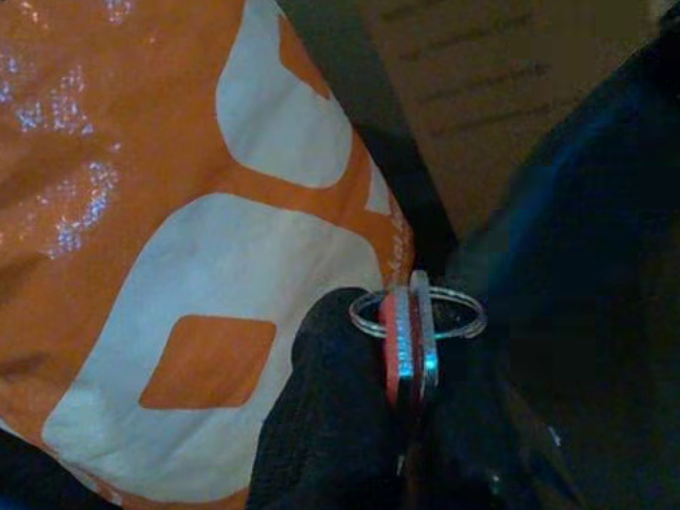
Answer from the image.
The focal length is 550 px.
please estimate depth for the keys at [408, 341]
[m]

0.069

please estimate depth for point [40, 183]
[m]

0.241

please estimate depth for point [491, 130]
[m]

0.428

please estimate depth for point [230, 85]
[m]

0.307

please estimate depth for point [272, 383]
[m]

0.315

please estimate depth for point [276, 12]
[m]

0.366

What's the camera depth reading for point [515, 126] (m)?

0.419

